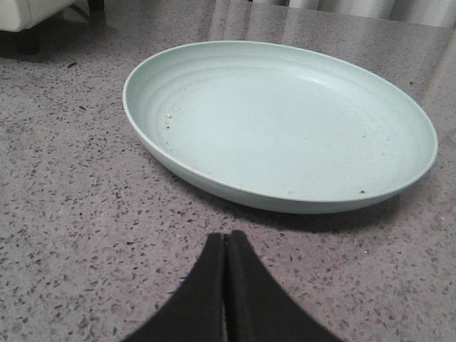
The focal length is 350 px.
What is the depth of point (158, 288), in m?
0.147
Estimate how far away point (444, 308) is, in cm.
15.4
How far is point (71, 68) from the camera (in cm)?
29.8
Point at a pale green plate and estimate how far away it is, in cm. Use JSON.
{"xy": [278, 121], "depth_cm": 25.9}
